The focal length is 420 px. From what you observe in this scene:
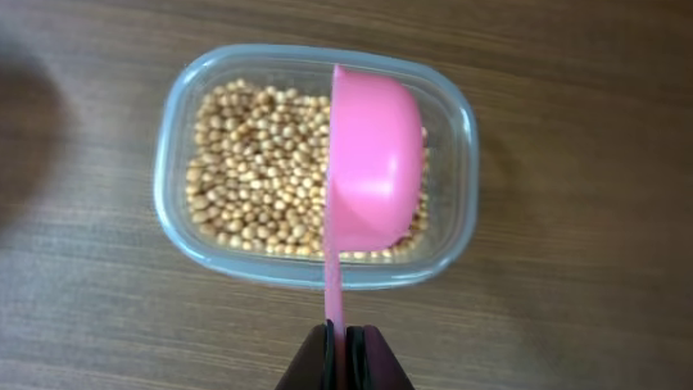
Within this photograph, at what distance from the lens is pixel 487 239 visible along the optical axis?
0.928ft

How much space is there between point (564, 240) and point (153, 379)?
0.924ft

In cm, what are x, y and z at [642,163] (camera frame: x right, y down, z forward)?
(21.8, -2.3, 30.4)

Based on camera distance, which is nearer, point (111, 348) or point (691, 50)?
point (111, 348)

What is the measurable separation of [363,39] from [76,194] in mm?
218

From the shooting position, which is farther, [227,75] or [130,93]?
[130,93]

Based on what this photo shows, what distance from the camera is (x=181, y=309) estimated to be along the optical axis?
0.257m

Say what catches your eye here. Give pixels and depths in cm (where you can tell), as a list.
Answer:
- clear plastic tub [185,194]
- pink scoop [375,155]: 11.8 cm

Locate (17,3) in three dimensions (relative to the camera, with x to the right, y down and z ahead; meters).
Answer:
(-0.222, -0.129, 0.277)

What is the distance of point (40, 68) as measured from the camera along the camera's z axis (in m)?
0.271

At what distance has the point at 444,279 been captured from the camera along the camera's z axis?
10.86 inches

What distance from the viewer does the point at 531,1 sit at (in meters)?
0.316

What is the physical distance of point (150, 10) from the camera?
28.5 centimetres

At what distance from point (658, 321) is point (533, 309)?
0.302ft

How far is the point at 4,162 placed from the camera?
26.0 cm

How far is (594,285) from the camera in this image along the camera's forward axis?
0.937 feet

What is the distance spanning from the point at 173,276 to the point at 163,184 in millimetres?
88

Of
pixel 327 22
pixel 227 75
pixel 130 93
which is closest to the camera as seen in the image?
pixel 227 75
